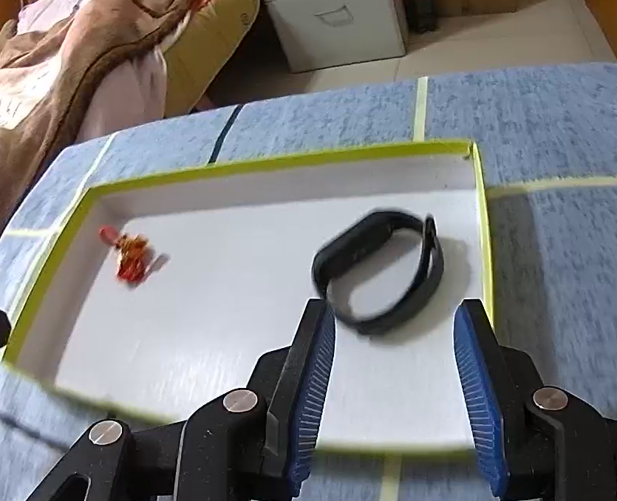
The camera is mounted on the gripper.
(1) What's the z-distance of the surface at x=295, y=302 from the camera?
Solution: Roughly 0.227 meters.
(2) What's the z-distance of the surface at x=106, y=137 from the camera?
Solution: Roughly 0.431 meters.
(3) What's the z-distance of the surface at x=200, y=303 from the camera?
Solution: Roughly 0.250 meters.
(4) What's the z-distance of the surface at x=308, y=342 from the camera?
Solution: Roughly 0.100 meters.
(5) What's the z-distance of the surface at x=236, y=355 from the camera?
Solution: Roughly 0.221 meters.
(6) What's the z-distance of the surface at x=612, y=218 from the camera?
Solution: Roughly 0.188 meters.
